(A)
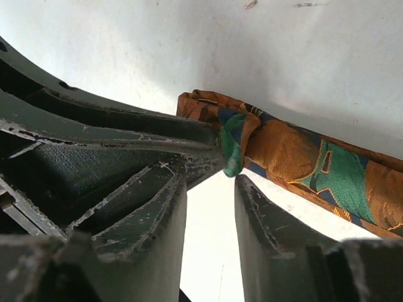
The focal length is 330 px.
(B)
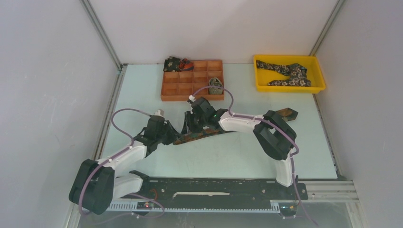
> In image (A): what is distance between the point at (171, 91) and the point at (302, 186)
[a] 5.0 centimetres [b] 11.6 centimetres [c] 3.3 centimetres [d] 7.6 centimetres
[b] 11.6 centimetres
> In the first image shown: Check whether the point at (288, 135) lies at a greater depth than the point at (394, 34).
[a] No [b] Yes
[b] Yes
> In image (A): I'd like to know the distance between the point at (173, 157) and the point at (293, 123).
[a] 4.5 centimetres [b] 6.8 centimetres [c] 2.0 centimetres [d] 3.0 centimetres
[b] 6.8 centimetres
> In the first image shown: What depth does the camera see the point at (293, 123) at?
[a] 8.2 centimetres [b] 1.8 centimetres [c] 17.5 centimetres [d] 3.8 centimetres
[c] 17.5 centimetres
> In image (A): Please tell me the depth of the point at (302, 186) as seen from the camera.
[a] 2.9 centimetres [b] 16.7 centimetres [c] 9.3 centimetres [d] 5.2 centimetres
[b] 16.7 centimetres
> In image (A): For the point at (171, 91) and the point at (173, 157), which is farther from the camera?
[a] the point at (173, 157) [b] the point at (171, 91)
[b] the point at (171, 91)
